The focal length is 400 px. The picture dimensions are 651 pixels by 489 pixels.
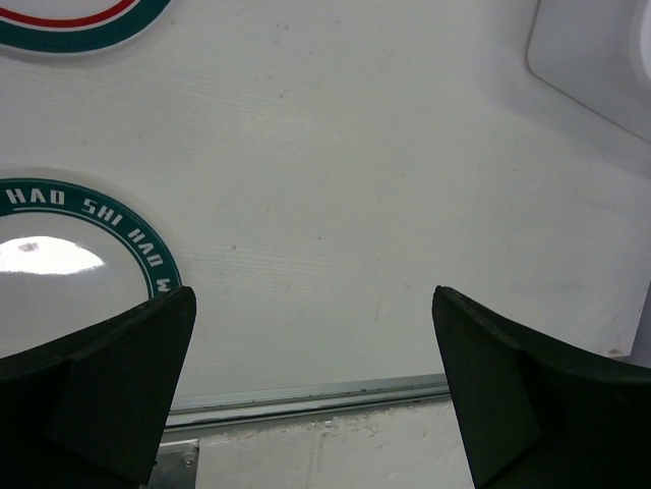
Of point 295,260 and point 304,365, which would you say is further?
point 304,365

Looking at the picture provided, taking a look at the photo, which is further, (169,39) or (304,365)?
(304,365)

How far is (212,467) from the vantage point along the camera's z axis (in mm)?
389

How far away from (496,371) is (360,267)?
33.3 cm

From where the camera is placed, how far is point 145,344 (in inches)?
4.31

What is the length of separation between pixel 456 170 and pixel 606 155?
0.933ft

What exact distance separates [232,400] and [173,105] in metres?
0.28

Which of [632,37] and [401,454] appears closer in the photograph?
[632,37]

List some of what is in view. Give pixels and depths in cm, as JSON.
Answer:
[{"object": "plate", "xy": [71, 255], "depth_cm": 30.3}, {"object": "bin", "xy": [600, 50], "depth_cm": 37.5}]

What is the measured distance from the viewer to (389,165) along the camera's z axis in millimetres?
417

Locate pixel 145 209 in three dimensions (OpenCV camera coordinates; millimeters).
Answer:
(-150, -33, 325)

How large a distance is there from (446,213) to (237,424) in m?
0.32

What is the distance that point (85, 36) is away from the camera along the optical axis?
0.920 ft

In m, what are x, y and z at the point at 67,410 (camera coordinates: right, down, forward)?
(-0.051, 0.032, 0.077)

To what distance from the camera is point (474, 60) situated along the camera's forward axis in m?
0.44

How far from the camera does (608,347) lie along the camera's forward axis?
0.69 m

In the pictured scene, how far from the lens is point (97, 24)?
0.28 metres

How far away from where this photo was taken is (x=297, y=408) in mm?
428
